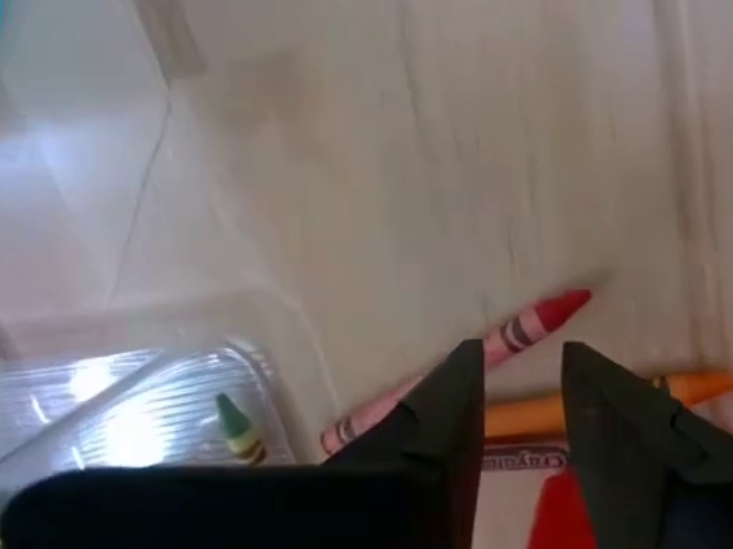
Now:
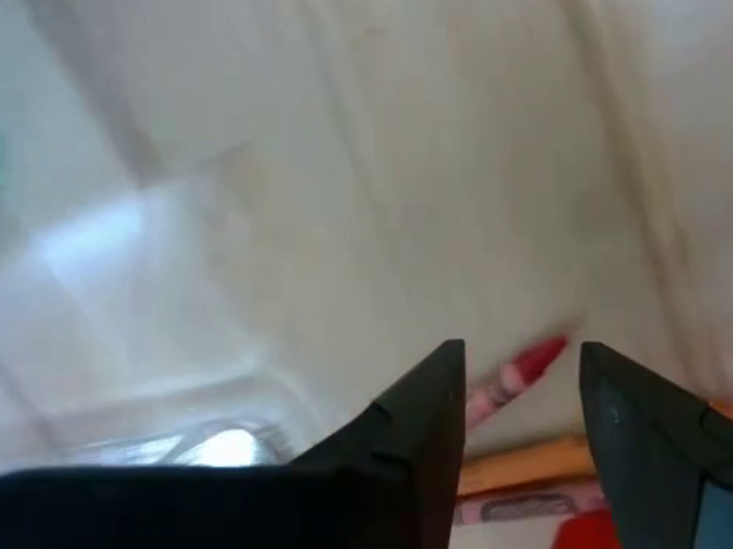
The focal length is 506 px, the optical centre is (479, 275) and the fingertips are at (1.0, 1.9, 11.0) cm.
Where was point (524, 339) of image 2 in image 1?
[548, 288]
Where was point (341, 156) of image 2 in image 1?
[395, 76]
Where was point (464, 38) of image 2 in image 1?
out of view
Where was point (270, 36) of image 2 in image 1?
out of view
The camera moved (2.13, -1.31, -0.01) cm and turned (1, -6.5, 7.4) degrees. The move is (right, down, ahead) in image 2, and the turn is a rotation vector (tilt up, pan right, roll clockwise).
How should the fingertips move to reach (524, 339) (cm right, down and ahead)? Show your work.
In image 1: (548, 288)
Lens distortion: small
Corrected for the turn = (548, 288) rotated by (-1, 6.5, -7.4) degrees = (609, 284)
Disparity in x = 609 - 524 = 85 px
Pixels from centre = 609 - 479 = 130 px
Depth = (focal length · move right - pixels from centre · move ahead) / disparity = (506 · 2.13 - 130 · (-0.01)) / 85 = (1077.78 - (-1.3)) / 85 = 1079.08 / 85 = 12.7 cm
Right of the camera = (x - centre x) · depth / focal length = (524 - 479) · 12.7 / 506 = 1.1 cm
Down from the camera = (y - centre y) · depth / focal length = (339 - 275) · 12.7 / 506 = 1.6 cm
Offset = (right, down, depth) - fingertips = (1.1, 1.6, 12.7) - (1.0, 1.9, 11.0) = (0.1, -0.3, 1.7) cm
If I closed now, would that point be between the fingertips? no
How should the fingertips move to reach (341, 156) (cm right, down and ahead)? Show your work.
In image 1: (395, 76)
Lens distortion: small
Corrected for the turn = (395, 76) rotated by (-1, 6.5, -7.4) degrees = (430, 98)
Disparity in x = 430 - 341 = 89 px
Pixels from centre = 430 - 479 = -49 px
Depth = (focal length · move right - pixels from centre · move ahead) / disparity = (506 · 2.13 - (-49) · (-0.01)) / 89 = (1077.78 - 0.49) / 89 = 1077.29 / 89 = 12.1 cm
Right of the camera = (x - centre x) · depth / focal length = (341 - 479) · 12.1 / 506 = -3.3 cm
Down from the camera = (y - centre y) · depth / focal length = (156 - 275) · 12.1 / 506 = -2.8 cm
Offset = (right, down, depth) - fingertips = (-3.3, -2.8, 12.1) - (1.0, 1.9, 11.0) = (-4.3, -4.7, 1.1) cm
If I closed now, would that point be between the fingertips? no
